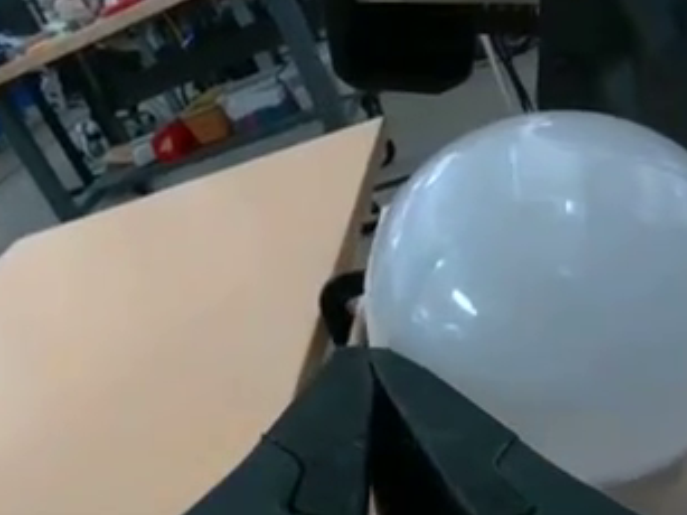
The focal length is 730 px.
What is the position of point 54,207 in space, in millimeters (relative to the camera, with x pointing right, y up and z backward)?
(-1106, 192, -2711)

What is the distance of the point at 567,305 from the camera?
4.12 inches

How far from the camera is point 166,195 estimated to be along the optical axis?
1.156m

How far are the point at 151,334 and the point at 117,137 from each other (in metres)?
2.633

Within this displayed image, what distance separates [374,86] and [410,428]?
0.140 m

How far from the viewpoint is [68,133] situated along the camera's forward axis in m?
3.246

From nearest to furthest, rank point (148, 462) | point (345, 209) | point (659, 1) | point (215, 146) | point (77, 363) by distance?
1. point (659, 1)
2. point (148, 462)
3. point (77, 363)
4. point (345, 209)
5. point (215, 146)

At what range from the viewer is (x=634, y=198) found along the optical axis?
0.108m

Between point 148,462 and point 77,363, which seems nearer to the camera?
point 148,462

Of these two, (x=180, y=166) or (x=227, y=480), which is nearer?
(x=227, y=480)

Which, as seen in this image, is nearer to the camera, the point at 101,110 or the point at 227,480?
the point at 227,480

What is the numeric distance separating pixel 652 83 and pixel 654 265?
0.041 metres

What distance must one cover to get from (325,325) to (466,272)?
542mm

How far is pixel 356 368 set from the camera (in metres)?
0.096

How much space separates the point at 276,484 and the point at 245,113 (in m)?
2.650

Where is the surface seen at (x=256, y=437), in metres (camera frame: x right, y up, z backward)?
(-0.066, -0.136, -0.545)

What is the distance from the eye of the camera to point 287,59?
2.705 metres

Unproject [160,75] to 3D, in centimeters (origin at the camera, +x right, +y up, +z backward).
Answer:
(-77.8, 77.1, -302.0)

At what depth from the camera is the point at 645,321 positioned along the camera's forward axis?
0.104 m

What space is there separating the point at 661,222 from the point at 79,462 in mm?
595

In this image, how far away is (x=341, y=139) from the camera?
1.047 metres

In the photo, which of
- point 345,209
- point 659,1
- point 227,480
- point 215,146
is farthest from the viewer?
point 215,146

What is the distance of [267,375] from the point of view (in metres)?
0.611
